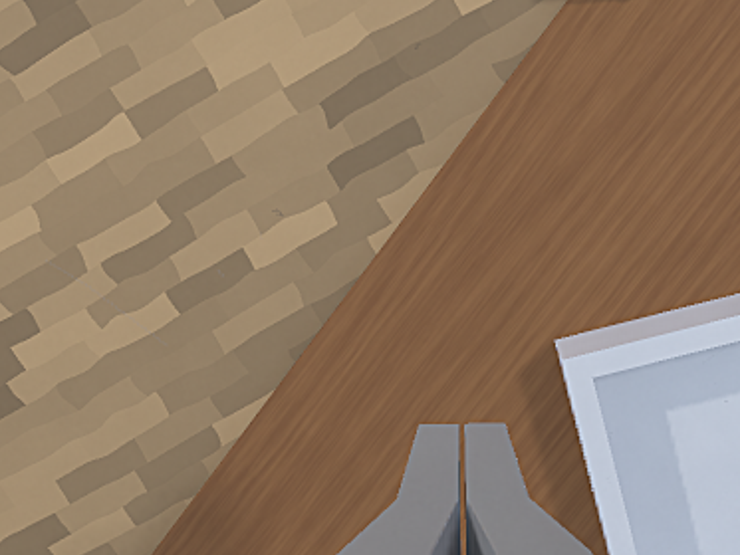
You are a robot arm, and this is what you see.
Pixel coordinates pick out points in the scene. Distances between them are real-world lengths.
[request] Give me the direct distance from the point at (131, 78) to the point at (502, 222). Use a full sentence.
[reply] The point at (131, 78) and the point at (502, 222) are 12 centimetres apart.
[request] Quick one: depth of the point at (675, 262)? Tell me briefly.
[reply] The scene depth at the point at (675, 262) is 28 centimetres.
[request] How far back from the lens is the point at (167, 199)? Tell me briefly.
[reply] The point at (167, 199) sits 30 centimetres from the camera.
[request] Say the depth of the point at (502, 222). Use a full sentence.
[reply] In this image, the depth of the point at (502, 222) is roughly 28 centimetres.
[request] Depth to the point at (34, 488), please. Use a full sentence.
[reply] In camera coordinates, the point at (34, 488) has a depth of 32 centimetres.
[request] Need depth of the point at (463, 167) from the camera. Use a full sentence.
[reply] In this image, the depth of the point at (463, 167) is roughly 28 centimetres.
